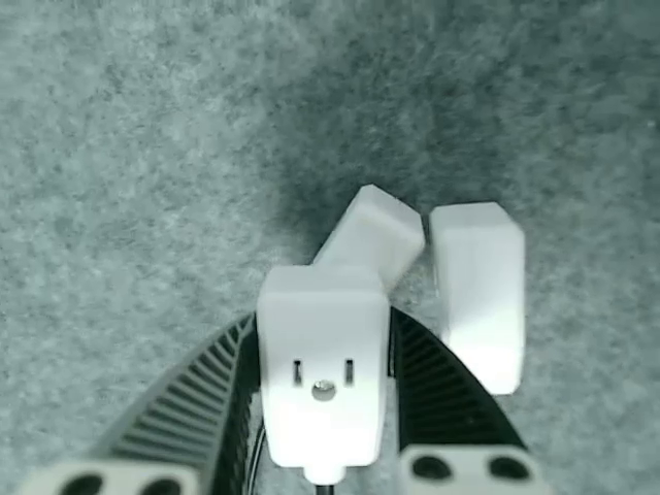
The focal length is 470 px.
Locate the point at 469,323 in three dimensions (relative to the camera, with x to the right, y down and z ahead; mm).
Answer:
(40, 21, 125)

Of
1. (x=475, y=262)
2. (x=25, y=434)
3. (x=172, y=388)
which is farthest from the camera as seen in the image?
(x=25, y=434)

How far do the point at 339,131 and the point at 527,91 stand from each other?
0.166ft

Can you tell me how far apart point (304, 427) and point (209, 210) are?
0.070m

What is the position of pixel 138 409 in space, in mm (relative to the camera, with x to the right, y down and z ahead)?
(-34, 31, 87)

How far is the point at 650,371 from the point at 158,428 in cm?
14.5

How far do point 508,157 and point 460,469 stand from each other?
0.087m

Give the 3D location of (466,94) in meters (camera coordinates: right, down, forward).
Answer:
(0.039, -0.040, 0.126)

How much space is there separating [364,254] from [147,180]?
7.2 cm

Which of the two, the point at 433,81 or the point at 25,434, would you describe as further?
the point at 25,434

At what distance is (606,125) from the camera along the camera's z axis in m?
0.125

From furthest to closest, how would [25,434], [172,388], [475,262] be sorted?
[25,434] > [475,262] > [172,388]

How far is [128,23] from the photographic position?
132mm

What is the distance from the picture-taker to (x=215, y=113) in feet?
0.447

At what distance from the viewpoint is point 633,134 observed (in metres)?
0.125

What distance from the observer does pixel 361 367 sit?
4.25 inches

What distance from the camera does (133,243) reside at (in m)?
0.153

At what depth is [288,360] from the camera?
108mm

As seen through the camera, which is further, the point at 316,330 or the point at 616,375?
the point at 616,375

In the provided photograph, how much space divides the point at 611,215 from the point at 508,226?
0.035 m

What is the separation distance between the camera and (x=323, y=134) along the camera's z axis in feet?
0.436

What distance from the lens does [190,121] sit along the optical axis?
138 mm
